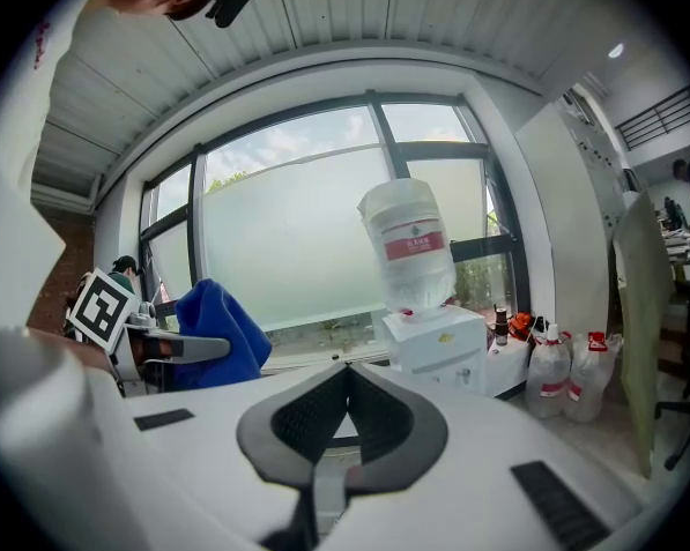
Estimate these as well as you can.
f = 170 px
(1) What distance is the point at (225, 239) from the camera at?
Solution: 1.26 m
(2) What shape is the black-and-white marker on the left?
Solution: Square
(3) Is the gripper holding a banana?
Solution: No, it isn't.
(4) I wonder if the point at (464, 341) is further away from the camera than the point at (304, 178). (Y/N)
Solution: N
(5) how far behind the cloth at (221, 327), depth-wise, is the point at (283, 344)?
Solution: 1.30 m
(6) Which is farther out, the point at (459, 236) or the dispenser at (437, 336)?
Solution: The point at (459, 236)
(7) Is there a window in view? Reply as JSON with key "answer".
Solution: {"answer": "yes"}
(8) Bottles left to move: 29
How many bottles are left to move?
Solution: 29 bottles
